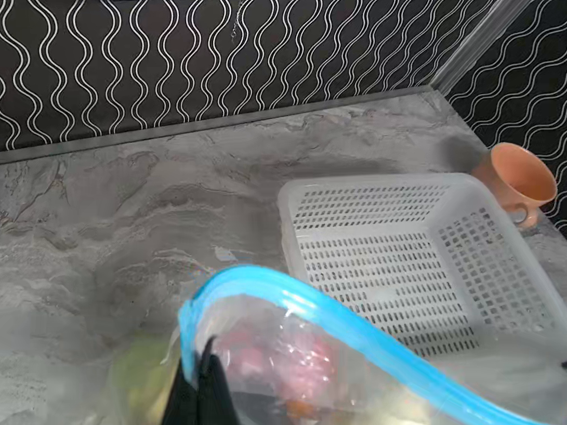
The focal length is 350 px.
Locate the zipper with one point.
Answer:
(361, 326)

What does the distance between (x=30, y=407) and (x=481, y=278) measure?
631mm

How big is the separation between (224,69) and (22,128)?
0.343 meters

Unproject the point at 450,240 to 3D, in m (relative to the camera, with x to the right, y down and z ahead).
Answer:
(0.258, 0.037, 0.648)

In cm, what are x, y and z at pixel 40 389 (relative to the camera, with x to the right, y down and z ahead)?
(-27.3, 18.8, 36.2)

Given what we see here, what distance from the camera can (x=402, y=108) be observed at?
2.728ft

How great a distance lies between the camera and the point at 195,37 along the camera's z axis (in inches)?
19.63

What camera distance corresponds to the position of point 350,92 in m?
0.817

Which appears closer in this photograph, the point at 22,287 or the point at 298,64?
the point at 22,287

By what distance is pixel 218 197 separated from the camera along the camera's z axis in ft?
1.840

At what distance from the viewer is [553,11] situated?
0.756m

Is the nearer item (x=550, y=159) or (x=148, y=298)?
(x=148, y=298)

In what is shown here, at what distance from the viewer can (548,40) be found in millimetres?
776

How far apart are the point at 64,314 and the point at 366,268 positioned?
0.442 meters

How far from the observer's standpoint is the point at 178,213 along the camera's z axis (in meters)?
0.522

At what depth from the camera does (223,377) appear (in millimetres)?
84

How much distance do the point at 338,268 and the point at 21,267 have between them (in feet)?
1.488

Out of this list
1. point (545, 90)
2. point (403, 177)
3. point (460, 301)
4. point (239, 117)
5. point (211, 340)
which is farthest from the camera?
point (545, 90)
